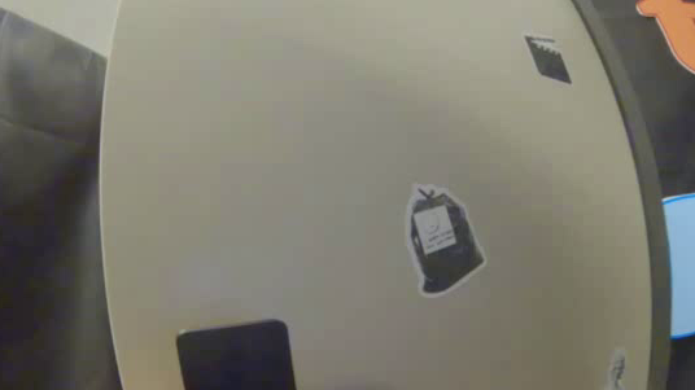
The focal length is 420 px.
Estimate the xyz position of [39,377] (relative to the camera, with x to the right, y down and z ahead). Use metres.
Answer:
(-0.583, 0.369, 0.571)

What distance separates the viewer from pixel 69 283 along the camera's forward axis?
2.383ft

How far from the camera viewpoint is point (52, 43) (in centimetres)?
78.3

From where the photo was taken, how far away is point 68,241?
0.76 meters

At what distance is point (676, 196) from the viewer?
634mm

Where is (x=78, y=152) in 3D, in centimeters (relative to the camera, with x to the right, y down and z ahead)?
(-61.6, -13.6, 84.2)

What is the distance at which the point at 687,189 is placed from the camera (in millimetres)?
621

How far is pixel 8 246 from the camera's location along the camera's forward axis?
0.60 metres

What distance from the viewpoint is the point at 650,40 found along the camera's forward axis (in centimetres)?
66.7

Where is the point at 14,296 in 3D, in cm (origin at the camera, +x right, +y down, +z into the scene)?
(-61.5, 18.7, 58.7)

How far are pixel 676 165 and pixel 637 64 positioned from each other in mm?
247

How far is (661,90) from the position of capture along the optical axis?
25.84 inches

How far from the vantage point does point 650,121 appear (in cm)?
66.9
